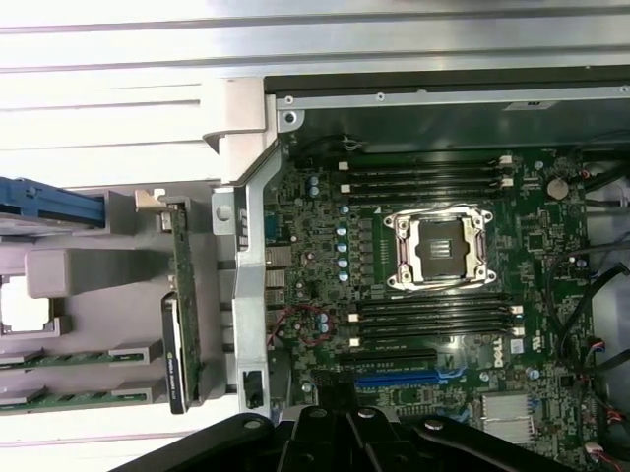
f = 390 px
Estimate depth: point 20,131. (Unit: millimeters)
375mm
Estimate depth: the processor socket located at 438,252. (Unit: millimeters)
357mm
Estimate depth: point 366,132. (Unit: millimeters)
275mm
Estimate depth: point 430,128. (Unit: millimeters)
276mm
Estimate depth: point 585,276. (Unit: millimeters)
357mm
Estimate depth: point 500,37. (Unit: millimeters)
390mm
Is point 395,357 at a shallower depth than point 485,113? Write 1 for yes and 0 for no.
0
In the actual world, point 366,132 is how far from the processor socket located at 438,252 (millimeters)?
142mm
